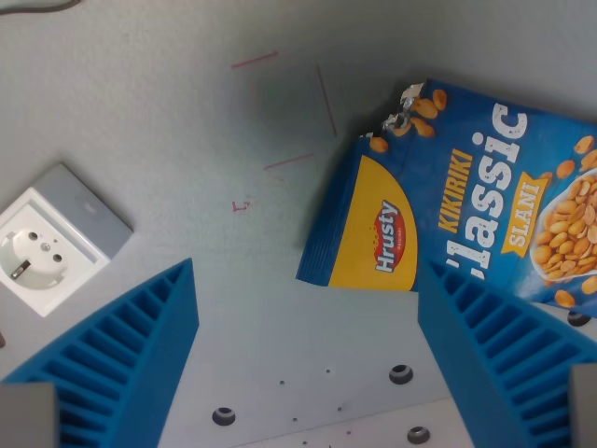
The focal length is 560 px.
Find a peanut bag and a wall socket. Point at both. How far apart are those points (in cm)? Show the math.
Peanut bag: at (473, 182), depth ≈ 34.6 cm
Wall socket: at (61, 235), depth ≈ 33.0 cm
Gap in the image plane ≈ 24.6 cm
Depth gap = 34.6 - 33.0 = 1.6 cm
Total distance = √(gap in the image plane² + depth gap²) = √(24.6² + 1.6²) = 24.7 cm
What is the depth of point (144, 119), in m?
0.355
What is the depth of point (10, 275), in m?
0.344
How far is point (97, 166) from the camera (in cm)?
36.6
